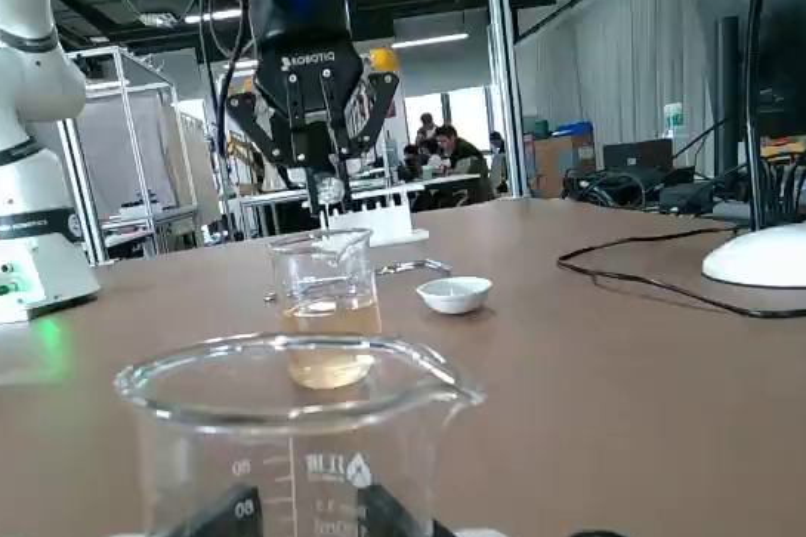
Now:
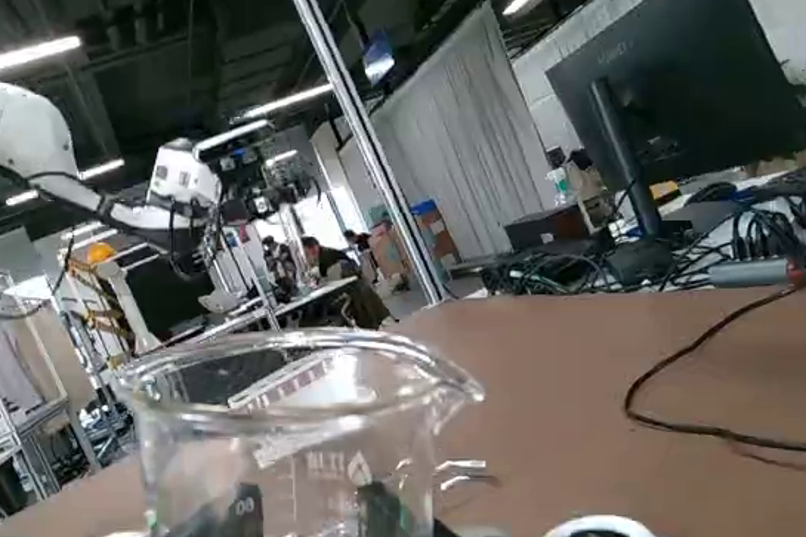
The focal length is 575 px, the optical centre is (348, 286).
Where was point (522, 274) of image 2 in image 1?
[588, 184]
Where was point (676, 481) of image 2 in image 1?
[544, 288]
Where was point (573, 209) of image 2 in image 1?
[665, 141]
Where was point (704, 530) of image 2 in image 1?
[531, 303]
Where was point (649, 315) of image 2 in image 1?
[645, 225]
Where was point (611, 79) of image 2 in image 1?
[741, 20]
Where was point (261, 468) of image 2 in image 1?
moved
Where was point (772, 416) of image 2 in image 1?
[635, 274]
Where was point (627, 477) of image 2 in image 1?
[522, 284]
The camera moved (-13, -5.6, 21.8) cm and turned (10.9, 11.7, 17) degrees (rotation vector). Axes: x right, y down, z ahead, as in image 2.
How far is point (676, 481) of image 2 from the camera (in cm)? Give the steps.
Match in image 1: (544, 288)
Lens distortion: small
Corrected for the turn = (544, 288) rotated by (-10.9, -11.7, -17) degrees = (431, 356)
Disparity in x = 431 − 676 = -245 px
Pixels from centre = 431 − 348 = 83 px
Depth = (focal length × move right − pixels from centre × move ahead) ÷ disparity = (575 × (-13) − 83 × 21.8) ÷ (-245) = (-7475 − 1809.4) ÷ (-245) = -9284.4 ÷ (-245) = 37.9 cm
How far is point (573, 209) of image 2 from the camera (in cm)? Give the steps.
Match in image 1: (665, 141)
Lens distortion: small
Corrected for the turn = (665, 141) rotated by (-10.9, -11.7, -17) degrees = (485, 199)
Disparity in x = 485 − 573 = -88 px
Pixels from centre = 485 − 348 = 137 px
Depth = (focal length × move right − pixels from centre × move ahead) ÷ disparity = (575 × (-13) − 137 × 21.8) ÷ (-88) = (-7475 − 2986.6) ÷ (-88) = -10461.6 ÷ (-88) = 118.9 cm
